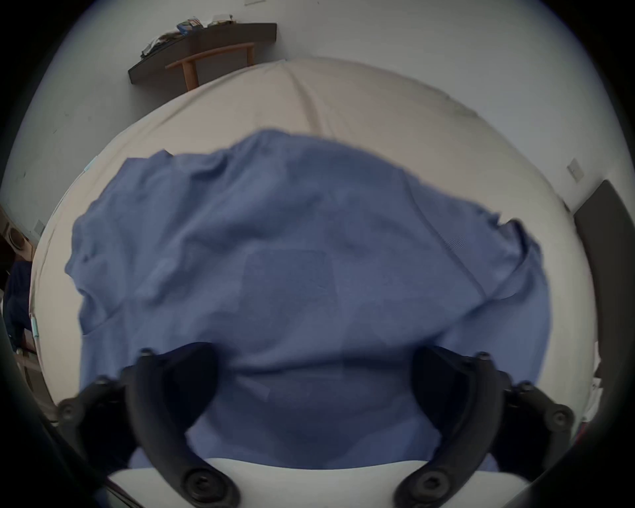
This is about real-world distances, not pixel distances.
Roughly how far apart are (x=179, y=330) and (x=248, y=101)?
325 millimetres

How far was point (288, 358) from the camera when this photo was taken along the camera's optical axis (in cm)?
10.6

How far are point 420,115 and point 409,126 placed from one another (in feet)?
0.37

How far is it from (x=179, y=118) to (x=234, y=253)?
28.9cm

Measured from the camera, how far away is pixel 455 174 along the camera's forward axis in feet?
0.62

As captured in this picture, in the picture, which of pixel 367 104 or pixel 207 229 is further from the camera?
pixel 367 104

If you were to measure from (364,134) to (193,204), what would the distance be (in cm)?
20.7

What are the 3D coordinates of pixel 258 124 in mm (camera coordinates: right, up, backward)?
(-73, 159, -186)

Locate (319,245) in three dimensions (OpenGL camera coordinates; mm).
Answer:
(2, 7, -145)

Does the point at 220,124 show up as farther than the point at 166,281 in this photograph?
Yes

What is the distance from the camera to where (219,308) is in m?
0.12

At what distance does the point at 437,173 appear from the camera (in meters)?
0.18

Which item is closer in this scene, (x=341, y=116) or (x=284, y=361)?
(x=284, y=361)

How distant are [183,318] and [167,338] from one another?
0.02 meters

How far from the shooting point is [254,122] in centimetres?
18.8

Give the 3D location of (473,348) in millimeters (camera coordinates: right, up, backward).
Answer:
(138, -83, -116)

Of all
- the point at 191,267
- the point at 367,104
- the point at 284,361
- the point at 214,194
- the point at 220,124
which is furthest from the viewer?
the point at 367,104

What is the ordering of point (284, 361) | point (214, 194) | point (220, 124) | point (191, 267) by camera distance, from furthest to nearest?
point (220, 124), point (214, 194), point (191, 267), point (284, 361)

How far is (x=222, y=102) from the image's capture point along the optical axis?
226 mm

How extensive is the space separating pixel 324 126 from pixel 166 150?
0.653 feet

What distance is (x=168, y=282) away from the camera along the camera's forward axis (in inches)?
4.68

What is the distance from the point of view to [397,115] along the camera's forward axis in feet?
0.82

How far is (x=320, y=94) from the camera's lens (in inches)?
10.14
